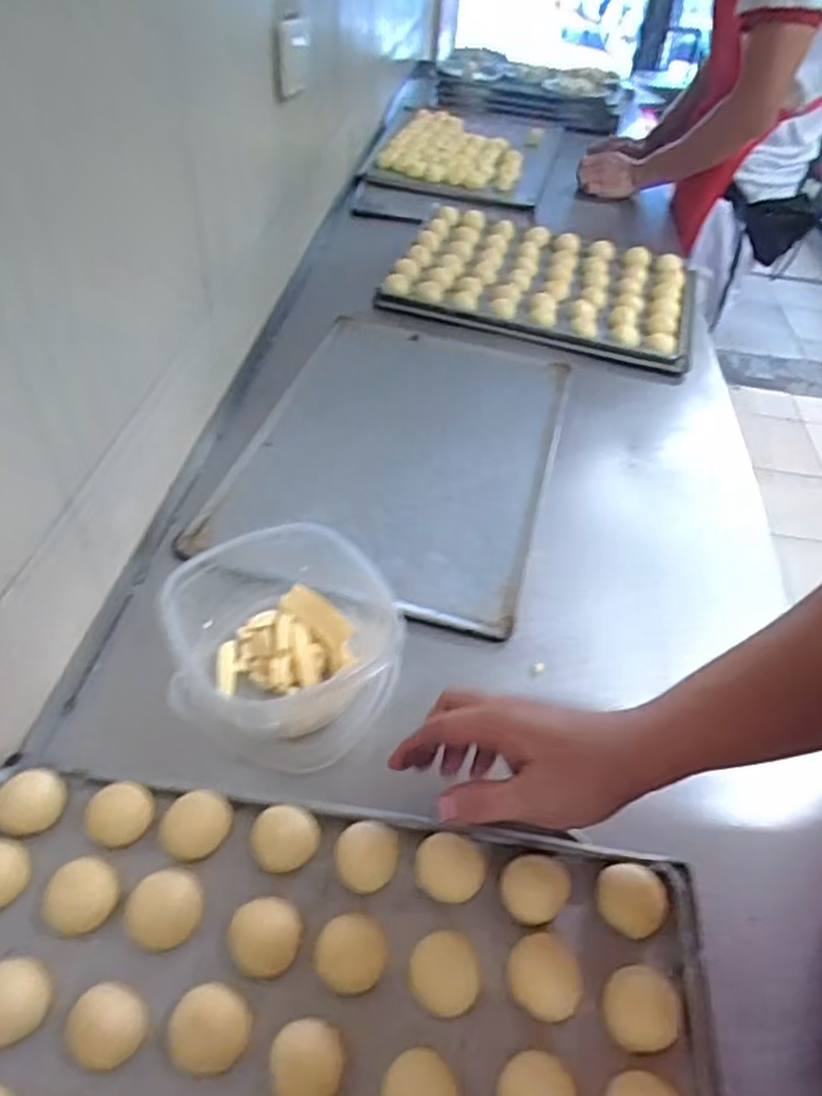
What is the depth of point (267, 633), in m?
0.48
